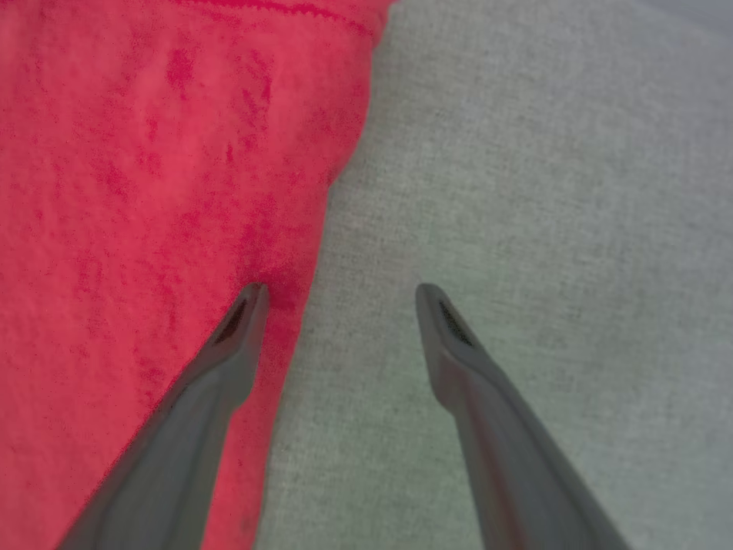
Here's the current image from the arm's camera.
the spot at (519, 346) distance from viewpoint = 13.6 cm
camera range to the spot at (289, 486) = 12.6 cm
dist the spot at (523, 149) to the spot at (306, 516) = 14.8 cm
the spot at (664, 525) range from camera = 16.2 cm
